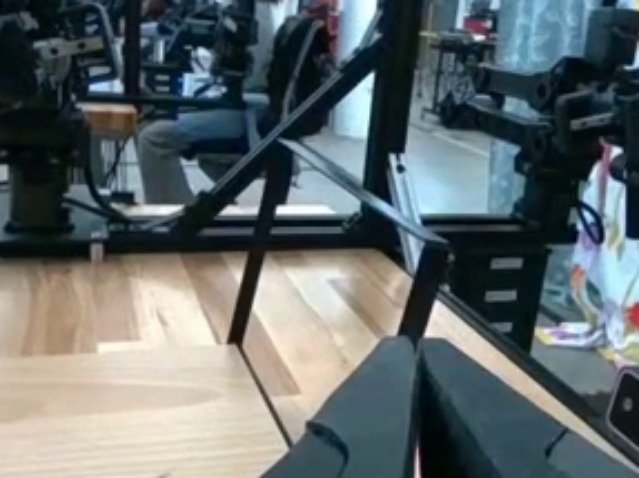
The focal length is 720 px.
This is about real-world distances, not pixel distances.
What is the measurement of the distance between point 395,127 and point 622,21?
0.275 metres

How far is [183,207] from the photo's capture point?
78.8 centimetres

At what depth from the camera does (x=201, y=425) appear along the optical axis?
0.383 m

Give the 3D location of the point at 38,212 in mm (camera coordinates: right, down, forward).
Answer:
(-273, -26, 721)

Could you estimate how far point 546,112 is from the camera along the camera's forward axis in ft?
2.803

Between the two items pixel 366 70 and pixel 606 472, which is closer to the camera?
pixel 606 472

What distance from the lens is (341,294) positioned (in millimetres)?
696

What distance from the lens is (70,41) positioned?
57.3 centimetres

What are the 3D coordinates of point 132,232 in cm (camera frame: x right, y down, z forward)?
(-19.0, -0.7, 74.7)

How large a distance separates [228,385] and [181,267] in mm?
320

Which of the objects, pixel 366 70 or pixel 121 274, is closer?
pixel 121 274

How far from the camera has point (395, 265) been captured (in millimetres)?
790

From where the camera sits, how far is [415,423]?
0.257 ft

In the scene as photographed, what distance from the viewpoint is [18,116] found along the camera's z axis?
66.0 cm

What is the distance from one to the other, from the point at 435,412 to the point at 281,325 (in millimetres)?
535

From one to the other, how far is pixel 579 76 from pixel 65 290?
1.907ft

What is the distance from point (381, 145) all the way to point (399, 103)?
5.0 cm

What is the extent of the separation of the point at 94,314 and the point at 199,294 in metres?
0.098

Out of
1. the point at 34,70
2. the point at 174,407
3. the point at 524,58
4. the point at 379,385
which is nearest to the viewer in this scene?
the point at 379,385

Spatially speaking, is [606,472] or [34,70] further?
[34,70]

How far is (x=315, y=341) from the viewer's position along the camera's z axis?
0.592 m

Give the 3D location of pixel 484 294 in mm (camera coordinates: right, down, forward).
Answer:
(203, 68, 876)

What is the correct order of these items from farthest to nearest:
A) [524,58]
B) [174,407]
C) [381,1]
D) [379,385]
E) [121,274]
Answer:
[524,58] > [381,1] > [121,274] > [174,407] > [379,385]
